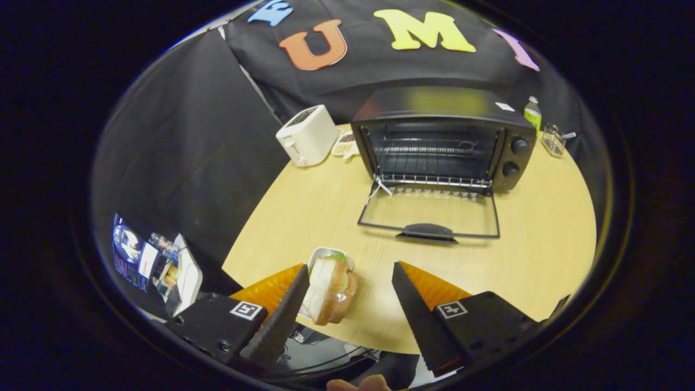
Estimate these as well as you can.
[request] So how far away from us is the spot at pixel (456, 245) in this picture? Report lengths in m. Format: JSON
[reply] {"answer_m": 0.266}
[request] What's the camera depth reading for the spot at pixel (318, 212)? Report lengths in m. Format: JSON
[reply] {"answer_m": 0.430}
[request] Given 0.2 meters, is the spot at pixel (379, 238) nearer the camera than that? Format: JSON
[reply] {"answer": false}
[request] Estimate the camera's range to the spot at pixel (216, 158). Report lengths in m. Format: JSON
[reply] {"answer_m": 0.580}
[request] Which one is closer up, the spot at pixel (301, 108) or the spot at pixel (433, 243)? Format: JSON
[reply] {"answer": "spot at pixel (433, 243)"}
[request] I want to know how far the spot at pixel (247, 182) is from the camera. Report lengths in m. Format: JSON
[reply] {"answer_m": 0.735}
